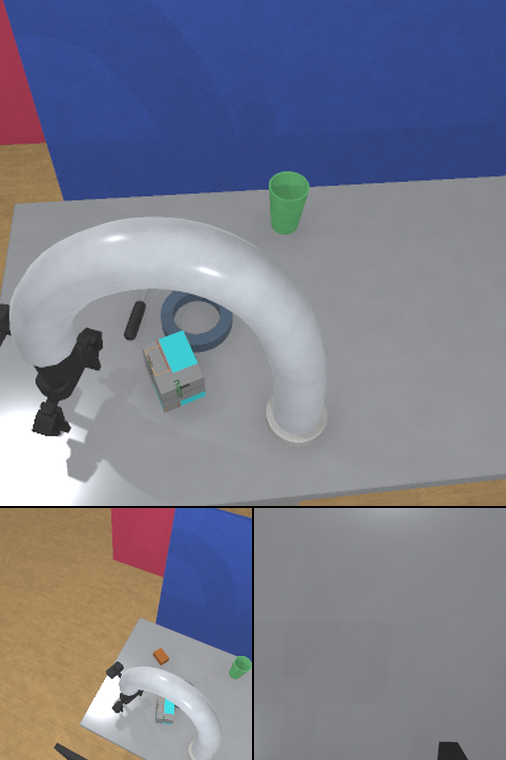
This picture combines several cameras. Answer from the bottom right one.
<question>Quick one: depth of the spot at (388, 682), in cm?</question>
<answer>16.5 cm</answer>
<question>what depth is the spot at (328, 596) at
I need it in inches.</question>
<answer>5.9 in</answer>
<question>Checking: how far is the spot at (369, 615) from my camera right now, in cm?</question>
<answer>15.3 cm</answer>
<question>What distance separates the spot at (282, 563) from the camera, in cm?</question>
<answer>14.3 cm</answer>
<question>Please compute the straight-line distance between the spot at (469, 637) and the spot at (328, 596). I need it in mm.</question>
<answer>74 mm</answer>
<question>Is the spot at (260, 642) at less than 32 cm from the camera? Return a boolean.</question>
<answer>true</answer>
